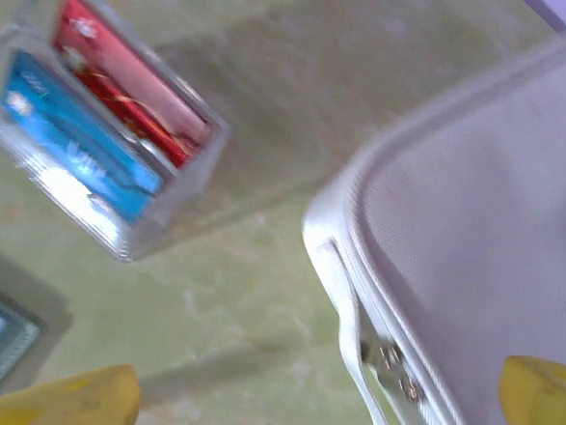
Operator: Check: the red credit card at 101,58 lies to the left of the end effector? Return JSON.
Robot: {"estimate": true}
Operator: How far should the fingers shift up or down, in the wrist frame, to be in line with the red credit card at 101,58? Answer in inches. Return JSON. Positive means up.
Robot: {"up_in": 3}
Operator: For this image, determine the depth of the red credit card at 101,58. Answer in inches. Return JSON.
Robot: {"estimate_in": 7}
